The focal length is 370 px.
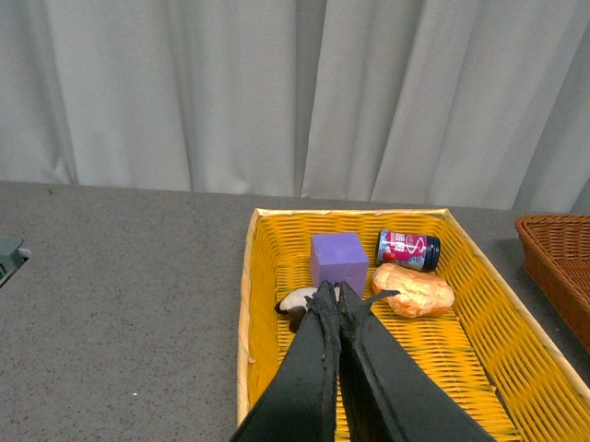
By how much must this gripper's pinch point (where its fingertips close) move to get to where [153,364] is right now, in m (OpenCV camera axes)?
(-0.156, 0.124, 0.275)

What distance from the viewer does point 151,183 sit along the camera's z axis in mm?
657

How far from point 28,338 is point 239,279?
240 mm

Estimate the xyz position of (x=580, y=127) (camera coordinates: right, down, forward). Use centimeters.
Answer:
(47.4, -16.5, 60.4)

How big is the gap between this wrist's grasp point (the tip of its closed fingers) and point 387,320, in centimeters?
36.3

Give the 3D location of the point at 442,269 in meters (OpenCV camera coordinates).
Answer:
(0.201, 0.058, 0.495)

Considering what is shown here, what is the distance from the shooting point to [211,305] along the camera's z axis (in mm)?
448

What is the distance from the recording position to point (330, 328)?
0.078 metres

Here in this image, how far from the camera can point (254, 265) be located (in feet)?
1.395

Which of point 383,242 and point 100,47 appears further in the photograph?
point 100,47

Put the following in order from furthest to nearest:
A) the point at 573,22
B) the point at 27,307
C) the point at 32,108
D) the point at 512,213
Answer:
the point at 512,213 → the point at 32,108 → the point at 573,22 → the point at 27,307

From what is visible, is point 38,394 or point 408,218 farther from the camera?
point 408,218

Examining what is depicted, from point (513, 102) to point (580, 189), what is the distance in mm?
241

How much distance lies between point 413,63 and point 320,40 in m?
0.138

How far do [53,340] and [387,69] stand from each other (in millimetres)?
557

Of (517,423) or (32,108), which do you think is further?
(32,108)

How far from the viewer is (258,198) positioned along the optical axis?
2.161ft

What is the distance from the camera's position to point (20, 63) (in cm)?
55.2

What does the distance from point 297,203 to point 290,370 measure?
590mm

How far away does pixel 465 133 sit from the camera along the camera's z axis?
1.979 feet

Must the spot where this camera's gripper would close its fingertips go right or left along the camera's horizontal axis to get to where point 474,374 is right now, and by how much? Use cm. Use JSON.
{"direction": "right", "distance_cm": 17.8}

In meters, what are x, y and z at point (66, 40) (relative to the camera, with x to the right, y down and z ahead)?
(-0.328, -0.269, 0.525)

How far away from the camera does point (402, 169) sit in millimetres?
628

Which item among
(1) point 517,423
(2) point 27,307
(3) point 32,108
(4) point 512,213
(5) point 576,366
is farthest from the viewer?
(4) point 512,213

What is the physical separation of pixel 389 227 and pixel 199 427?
351 mm

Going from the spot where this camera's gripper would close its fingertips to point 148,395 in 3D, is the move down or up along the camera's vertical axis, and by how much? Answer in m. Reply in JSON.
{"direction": "down", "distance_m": 0.143}

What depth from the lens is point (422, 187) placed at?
652 millimetres
